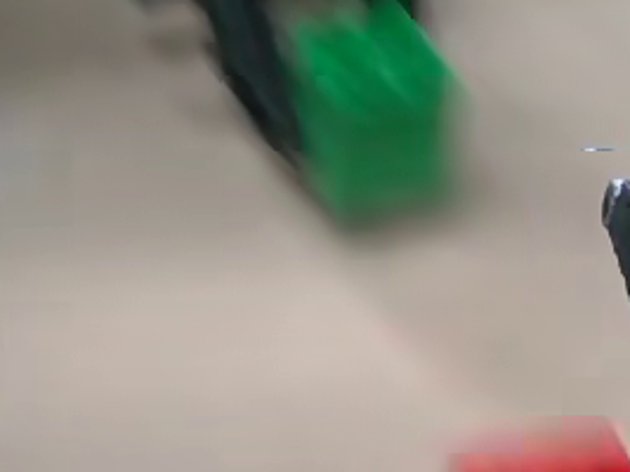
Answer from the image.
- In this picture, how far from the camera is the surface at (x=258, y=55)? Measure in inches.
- Approximately 10.3in.
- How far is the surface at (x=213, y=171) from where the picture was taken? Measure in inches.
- Its depth is about 10.3in.
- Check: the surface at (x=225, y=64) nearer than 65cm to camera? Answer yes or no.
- Yes.
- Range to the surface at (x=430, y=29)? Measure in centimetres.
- I'd estimate 30.1cm.
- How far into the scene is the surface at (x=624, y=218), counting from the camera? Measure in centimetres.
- 10.2cm from the camera.
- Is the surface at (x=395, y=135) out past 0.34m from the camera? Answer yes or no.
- No.
